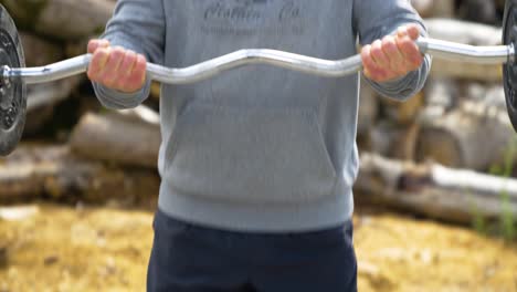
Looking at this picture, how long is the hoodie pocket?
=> Around 0.29m
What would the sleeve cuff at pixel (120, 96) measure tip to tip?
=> Around 0.09m
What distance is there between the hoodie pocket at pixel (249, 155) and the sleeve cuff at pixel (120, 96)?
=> Around 0.25m
